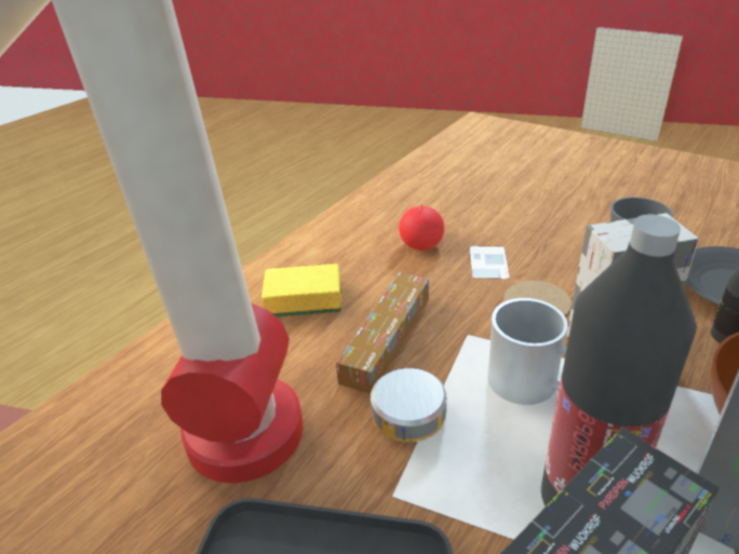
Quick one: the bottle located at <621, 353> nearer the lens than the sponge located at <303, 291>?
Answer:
Yes.
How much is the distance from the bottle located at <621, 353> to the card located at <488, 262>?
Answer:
50.7 centimeters.
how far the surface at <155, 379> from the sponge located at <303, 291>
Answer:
21.9 centimeters.
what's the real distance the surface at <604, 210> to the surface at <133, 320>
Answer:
193.2 centimeters.
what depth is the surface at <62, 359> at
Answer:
221.5 centimeters.
